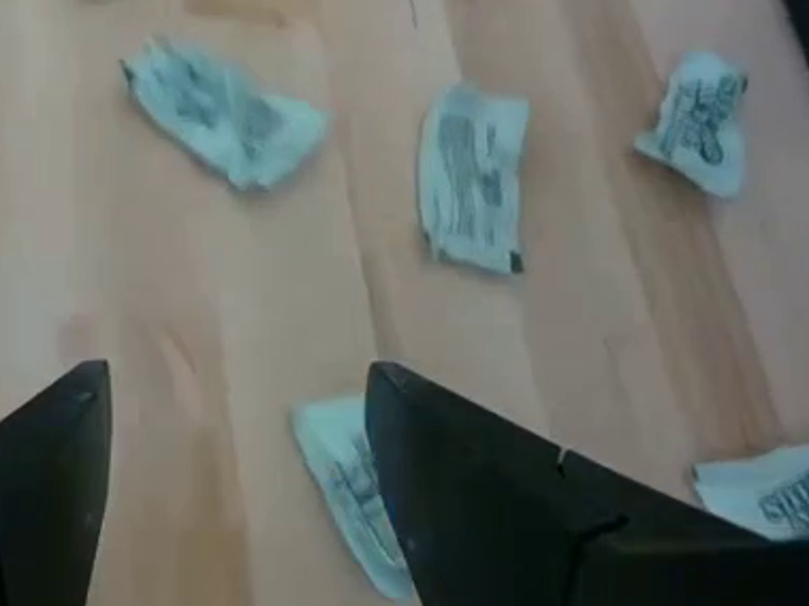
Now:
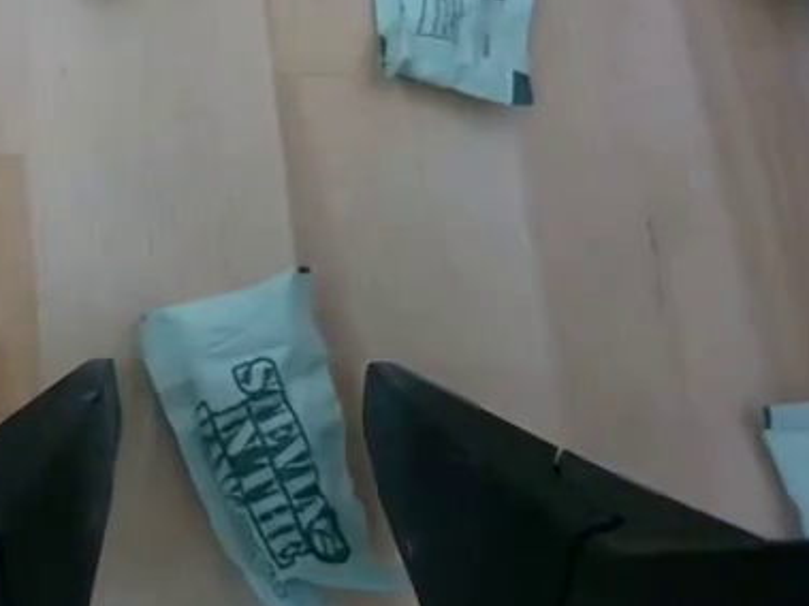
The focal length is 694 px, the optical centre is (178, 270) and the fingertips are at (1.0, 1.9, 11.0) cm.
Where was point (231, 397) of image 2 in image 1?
[352, 457]
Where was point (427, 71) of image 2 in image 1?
[457, 256]
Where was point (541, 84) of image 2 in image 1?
[528, 259]
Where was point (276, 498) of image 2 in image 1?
[383, 516]
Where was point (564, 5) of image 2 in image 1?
[540, 207]
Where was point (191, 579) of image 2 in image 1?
[331, 573]
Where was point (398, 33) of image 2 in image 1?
[436, 231]
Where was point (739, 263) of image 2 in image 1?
[668, 371]
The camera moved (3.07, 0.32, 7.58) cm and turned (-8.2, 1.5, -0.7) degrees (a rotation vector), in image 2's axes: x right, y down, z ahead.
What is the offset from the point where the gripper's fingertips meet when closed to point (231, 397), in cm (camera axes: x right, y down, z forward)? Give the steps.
Match in image 1: (352, 457)
Lens distortion: small
Without the rotation = (352, 457) rotated by (8.2, -1.5, 0.7) degrees = (327, 355)
Disparity in x = 327 - 231 = 96 px
Pixels from centre = 327 - 178 = 149 px
Depth = (focal length * move right - pixels from centre * move ahead) / disparity = (694 * 3.07 - 149 * 7.58) / 96 = (2130.58 - 1129.42) / 96 = 1001.16 / 96 = 10.4 cm
Right of the camera = (x - centre x) * depth / focal length = (231 - 178) * 10.4 / 694 = 0.8 cm
Down from the camera = (y - centre y) * depth / focal length = (397 - 270) * 10.4 / 694 = 1.9 cm
From the fingertips = (right, down, depth) - fingertips = (0.8, 1.9, 10.4) - (1.0, 1.9, 11.0) = (-0.2, 0.0, -0.6) cm
If I closed now, would that point be between the fingertips? yes
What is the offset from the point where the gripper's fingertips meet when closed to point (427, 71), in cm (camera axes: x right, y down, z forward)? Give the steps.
Match in image 1: (457, 256)
Lens distortion: small
Without the rotation = (457, 256) rotated by (8.2, -1.5, 0.7) degrees = (440, 160)
Disparity in y = 160 - 71 = 89 px
Pixels from centre = 160 - 270 = -110 px
Depth = (focal length * move down - pixels from centre * move ahead) / disparity = (694 * 0.32 - (-110) * 7.58) / 89 = (222.08 - (-833.8)) / 89 = 1055.88 / 89 = 11.9 cm
Right of the camera = (x - centre x) * depth / focal length = (427 - 178) * 11.9 / 694 = 4.3 cm
Down from the camera = (y - centre y) * depth / focal length = (71 - 270) * 11.9 / 694 = -3.4 cm
From the fingertips = (right, down, depth) - fingertips = (4.3, -3.4, 11.9) - (1.0, 1.9, 11.0) = (3.3, -5.3, 0.9) cm
If I closed now, would that point be between the fingertips? no
